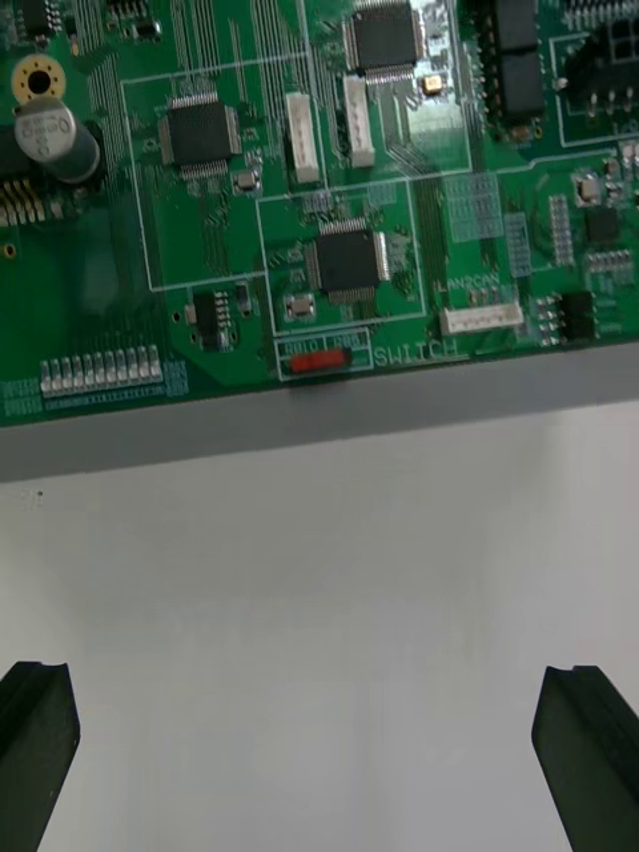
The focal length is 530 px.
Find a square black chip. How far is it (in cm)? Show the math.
Pixel: (389, 33)
Opposite edges: (346, 40), (416, 33)
Size in the image = sqrt((416 - 346)**2 + (40 - 33)**2) = 70 px
Physical size ~ 1.2 cm
Depth = focal length * physical size / size in the image = 530 * 1.2 / 70 = 9.1 cm
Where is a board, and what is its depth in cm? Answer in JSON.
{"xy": [153, 203], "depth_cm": 9.1}
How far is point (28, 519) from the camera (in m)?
0.24
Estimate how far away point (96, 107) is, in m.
0.09
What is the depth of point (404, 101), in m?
0.09
